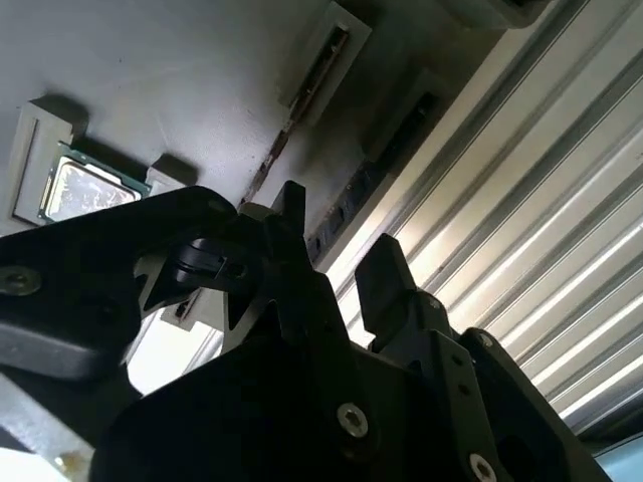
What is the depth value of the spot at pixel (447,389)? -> 8 centimeters
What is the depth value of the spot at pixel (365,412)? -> 7 centimeters
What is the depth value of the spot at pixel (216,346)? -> 22 centimeters
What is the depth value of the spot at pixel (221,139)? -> 16 centimeters
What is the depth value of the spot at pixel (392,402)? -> 8 centimeters
